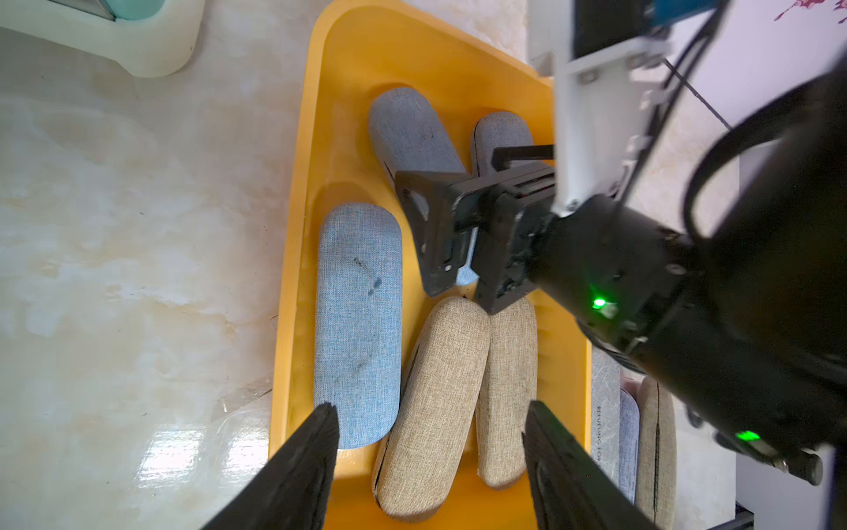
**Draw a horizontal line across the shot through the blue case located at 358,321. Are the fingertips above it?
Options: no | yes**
no

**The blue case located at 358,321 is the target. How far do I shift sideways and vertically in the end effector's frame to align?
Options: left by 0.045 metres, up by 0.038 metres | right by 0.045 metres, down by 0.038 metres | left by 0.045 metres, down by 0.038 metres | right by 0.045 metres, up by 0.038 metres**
left by 0.045 metres, down by 0.038 metres

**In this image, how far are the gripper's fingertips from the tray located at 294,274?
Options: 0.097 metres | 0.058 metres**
0.097 metres

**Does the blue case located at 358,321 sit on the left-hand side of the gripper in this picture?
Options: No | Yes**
Yes

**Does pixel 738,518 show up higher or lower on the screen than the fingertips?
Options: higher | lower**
lower

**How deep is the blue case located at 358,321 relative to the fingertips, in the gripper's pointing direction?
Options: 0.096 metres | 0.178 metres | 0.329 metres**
0.096 metres

